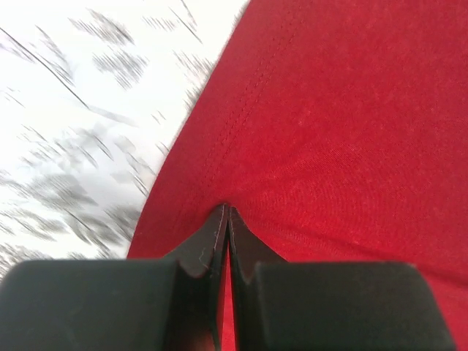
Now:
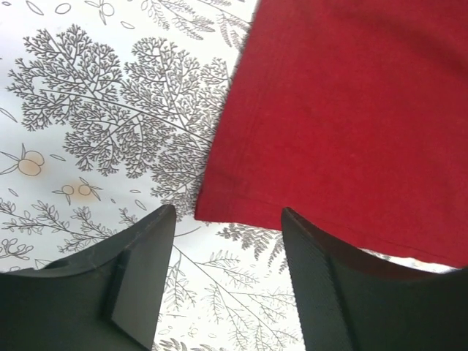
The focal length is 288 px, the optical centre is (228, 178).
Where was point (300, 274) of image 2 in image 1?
on the gripper
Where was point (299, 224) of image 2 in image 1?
on the gripper
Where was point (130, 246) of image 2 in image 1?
on the gripper
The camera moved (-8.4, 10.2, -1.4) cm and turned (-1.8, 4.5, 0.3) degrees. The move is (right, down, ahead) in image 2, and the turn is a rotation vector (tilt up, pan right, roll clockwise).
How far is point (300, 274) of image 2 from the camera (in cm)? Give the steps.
In image 1: it moves with the camera, so can't triangulate
Depth by eye ≈ 10.5 cm
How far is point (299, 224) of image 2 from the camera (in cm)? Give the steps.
In image 1: it moves with the camera, so can't triangulate
Depth by eye ≈ 11.3 cm
